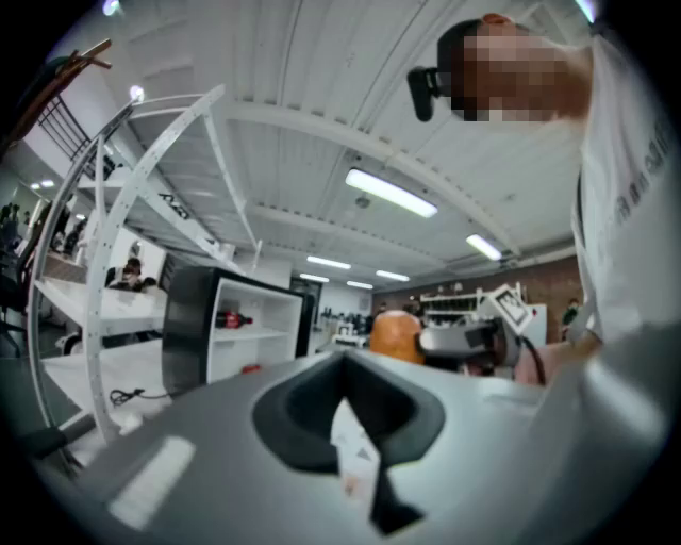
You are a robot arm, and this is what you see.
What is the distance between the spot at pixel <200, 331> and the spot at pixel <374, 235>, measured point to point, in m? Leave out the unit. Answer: 3.444
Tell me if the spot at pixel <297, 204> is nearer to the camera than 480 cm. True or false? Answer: true
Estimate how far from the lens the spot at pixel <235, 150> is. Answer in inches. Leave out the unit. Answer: 57.3
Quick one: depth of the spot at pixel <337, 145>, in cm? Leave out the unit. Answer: 150.1
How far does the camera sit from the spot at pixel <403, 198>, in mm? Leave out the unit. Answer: 1691
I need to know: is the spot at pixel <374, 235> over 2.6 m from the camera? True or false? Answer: true
